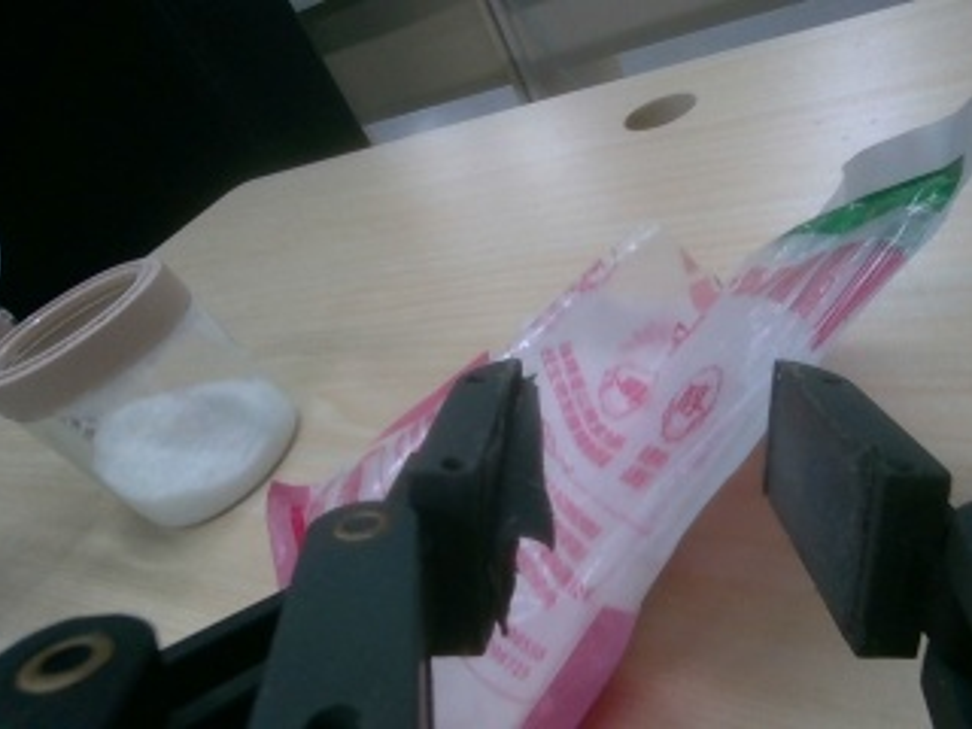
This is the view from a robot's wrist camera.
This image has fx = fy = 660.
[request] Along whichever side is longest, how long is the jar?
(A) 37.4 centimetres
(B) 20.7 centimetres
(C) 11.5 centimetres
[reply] C
